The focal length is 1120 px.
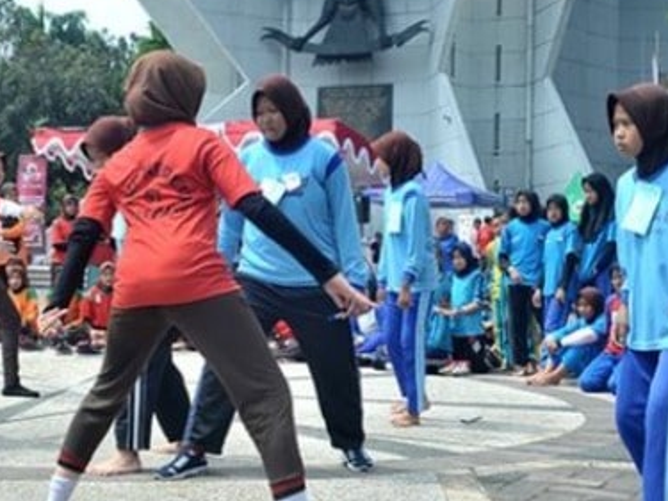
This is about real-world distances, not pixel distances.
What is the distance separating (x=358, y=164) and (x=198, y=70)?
17343 mm

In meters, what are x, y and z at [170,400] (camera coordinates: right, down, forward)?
(-0.88, 0.80, 5.99)

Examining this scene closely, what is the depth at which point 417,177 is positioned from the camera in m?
7.06

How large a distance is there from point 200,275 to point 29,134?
40.9 meters

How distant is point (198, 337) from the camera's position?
151 inches

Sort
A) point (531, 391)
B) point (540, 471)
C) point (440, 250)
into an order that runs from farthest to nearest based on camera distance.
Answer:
point (440, 250)
point (531, 391)
point (540, 471)

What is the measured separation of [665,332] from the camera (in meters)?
4.27

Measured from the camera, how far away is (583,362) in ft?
37.5

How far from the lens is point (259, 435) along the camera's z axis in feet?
12.3

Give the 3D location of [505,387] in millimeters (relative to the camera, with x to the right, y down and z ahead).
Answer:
(1530, 1235, 10478)

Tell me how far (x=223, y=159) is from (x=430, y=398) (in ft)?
18.4

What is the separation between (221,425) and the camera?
17.4ft

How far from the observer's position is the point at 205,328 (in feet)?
12.5

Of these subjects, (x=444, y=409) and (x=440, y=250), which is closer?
(x=444, y=409)

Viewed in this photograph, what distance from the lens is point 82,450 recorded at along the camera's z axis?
3.95 metres

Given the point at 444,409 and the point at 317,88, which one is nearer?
the point at 444,409

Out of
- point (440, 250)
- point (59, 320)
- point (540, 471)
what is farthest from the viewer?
point (440, 250)

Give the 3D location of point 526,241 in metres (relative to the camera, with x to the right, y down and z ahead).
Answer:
(2.09, -0.11, 12.61)

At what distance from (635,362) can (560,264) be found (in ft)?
24.6

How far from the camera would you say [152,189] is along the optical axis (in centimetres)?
391

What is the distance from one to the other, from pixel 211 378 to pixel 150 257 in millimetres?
1627

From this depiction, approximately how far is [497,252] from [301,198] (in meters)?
8.06

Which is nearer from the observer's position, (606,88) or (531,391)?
(531,391)
